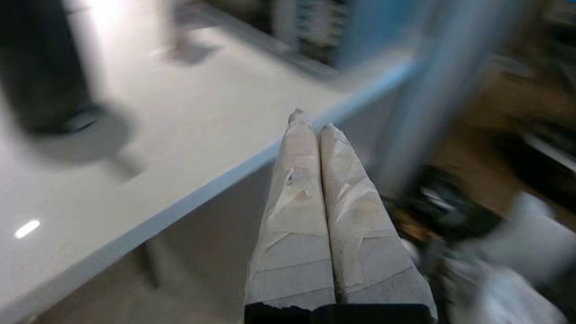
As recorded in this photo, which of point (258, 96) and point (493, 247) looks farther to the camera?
point (493, 247)

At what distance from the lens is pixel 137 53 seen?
674 millimetres

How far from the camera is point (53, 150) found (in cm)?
46.5

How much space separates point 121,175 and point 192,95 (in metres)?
0.21

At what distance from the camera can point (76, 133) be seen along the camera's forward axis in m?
0.50

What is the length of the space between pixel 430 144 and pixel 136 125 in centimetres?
78.2

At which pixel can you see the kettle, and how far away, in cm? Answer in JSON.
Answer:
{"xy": [31, 51], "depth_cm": 41.5}

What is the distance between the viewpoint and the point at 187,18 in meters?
0.68

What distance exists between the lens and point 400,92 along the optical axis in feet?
2.91

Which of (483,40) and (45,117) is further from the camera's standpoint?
(483,40)

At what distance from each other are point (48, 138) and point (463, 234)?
3.900 feet

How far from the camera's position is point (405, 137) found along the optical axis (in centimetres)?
97.7

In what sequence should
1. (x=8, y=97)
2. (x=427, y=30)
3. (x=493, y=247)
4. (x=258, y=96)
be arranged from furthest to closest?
1. (x=493, y=247)
2. (x=427, y=30)
3. (x=258, y=96)
4. (x=8, y=97)

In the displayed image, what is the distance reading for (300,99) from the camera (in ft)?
2.14

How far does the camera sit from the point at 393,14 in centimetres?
70.7

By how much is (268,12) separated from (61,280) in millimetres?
574

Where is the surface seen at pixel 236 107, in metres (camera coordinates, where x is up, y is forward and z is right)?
(0.094, 0.602, -0.091)

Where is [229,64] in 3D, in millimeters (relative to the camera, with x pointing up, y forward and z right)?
(198, 702, -120)
